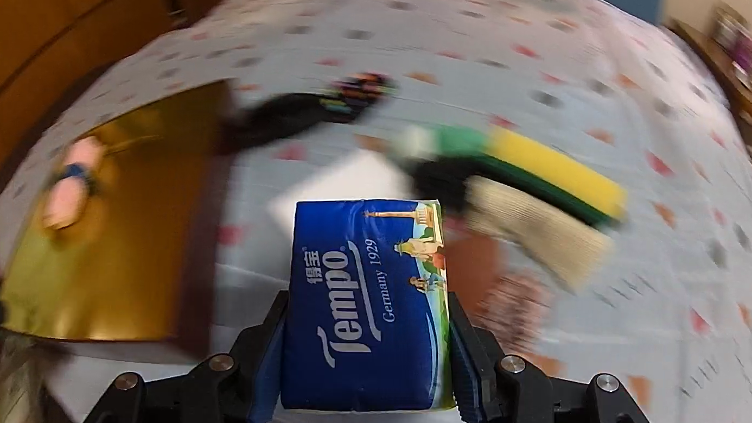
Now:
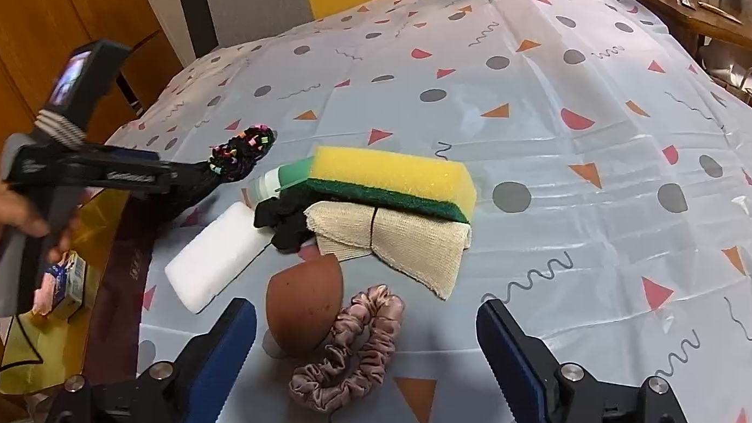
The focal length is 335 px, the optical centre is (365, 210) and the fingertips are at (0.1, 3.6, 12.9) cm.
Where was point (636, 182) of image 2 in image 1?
[695, 232]
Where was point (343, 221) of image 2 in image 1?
[506, 203]
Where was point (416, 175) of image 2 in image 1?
[581, 181]
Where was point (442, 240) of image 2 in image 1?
[586, 242]
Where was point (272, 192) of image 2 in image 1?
[428, 154]
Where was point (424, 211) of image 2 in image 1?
[578, 213]
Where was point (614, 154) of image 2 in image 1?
[682, 204]
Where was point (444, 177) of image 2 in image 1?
[605, 191]
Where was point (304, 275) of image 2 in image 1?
[471, 248]
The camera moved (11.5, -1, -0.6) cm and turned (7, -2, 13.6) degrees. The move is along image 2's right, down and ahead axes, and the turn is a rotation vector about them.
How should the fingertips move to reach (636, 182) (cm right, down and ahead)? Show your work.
Same point in image 1: (695, 232)
Lens distortion: too large to triangulate
Depth by eye ≈ 20.0 cm
Right of the camera ≈ 21.5 cm
Down from the camera ≈ -2.2 cm
Offset = (right, down, depth) − fingertips = (21.5, -2.2, 20.0) − (0.1, 3.6, 12.9) = (21.4, -5.8, 7.1) cm
If I closed now, would that point be between the fingertips? no
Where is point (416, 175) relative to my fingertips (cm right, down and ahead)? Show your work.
Same point in image 1: (581, 181)
Lens distortion: too large to triangulate
Depth by eye ≈ 18.6 cm
Right of the camera = (x − centre x) × depth / focal length = (416 − 365) × 18.6 / 335 = 2.8 cm
Down from the camera = (y − centre y) × depth / focal length = (175 − 210) × 18.6 / 335 = -1.9 cm
Offset = (right, down, depth) − fingertips = (2.8, -1.9, 18.6) − (0.1, 3.6, 12.9) = (2.7, -5.5, 5.7) cm
If I closed now, would that point be between the fingertips? no
